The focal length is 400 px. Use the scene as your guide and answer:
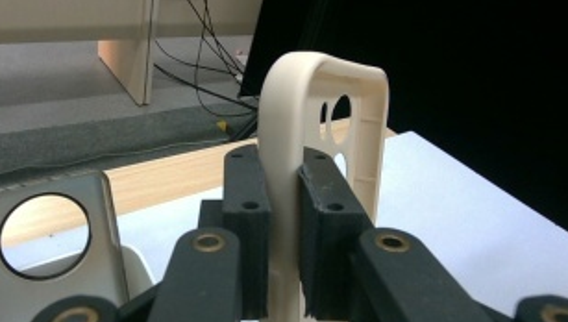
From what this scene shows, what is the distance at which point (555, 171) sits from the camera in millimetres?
1045

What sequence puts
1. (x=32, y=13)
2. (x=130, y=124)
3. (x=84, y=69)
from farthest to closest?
(x=84, y=69)
(x=130, y=124)
(x=32, y=13)

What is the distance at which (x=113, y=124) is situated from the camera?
1632mm

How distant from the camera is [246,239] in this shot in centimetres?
7.9

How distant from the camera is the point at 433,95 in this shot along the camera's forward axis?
4.096ft

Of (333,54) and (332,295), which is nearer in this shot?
(332,295)

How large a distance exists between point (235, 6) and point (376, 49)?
0.70m

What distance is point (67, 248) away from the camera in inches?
13.76

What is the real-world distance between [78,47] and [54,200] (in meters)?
2.05

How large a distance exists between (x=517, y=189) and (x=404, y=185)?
69.3 cm

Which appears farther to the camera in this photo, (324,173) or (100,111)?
(100,111)

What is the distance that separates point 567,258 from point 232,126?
1.45 meters

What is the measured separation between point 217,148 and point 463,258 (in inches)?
13.45

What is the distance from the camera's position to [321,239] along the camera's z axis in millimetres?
80

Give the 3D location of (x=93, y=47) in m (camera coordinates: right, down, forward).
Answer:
(-1.087, -0.650, 2.163)

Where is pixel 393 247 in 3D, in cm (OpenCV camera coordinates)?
(2.0, 1.6, 7.6)

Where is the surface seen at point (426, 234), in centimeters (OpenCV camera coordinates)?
(17.1, 8.8, 50.9)

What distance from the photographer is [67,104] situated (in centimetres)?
166.1

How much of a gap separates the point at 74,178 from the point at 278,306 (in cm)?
18.2

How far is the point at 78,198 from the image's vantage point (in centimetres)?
23.4

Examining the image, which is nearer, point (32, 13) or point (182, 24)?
point (32, 13)

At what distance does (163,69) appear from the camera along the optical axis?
213.9cm

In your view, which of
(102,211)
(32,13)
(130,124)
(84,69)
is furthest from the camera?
(84,69)
